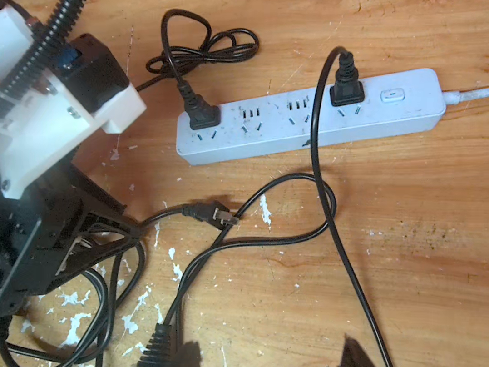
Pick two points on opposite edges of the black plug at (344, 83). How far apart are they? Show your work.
Actual size ≈ 3.7 cm
Opposite edges: (339, 57), (349, 104)
Size in pixels = √((349 − 339)² + (104 − 57)²) = 48 px
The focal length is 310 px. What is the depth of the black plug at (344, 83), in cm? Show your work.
Distance from the camera = focal length × actual size / size in pixels = 310 × 3.7 / 48 = 23.9 cm
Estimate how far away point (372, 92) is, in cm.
26.0
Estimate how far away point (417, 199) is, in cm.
25.0
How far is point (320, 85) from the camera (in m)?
0.224
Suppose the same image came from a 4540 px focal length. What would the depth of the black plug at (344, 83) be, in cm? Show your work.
Distance from the camera = focal length × actual size / size in pixels = 4540 × 3.7 / 48 = 350.0 cm
